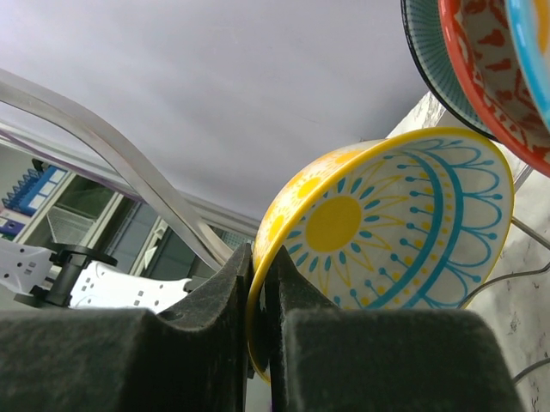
(1) Can you measure the spot at pixel (x=370, y=134) to the bowl located at (x=387, y=233)?
Solution: I get 33.5cm.
(2) Can you measure the spot at pixel (x=165, y=226) to the spot at pixel (x=431, y=57)?
Solution: I get 208.7cm.
(3) Can you measure the spot at pixel (x=517, y=37) to the spot at pixel (x=389, y=174)?
Solution: I get 10.3cm.
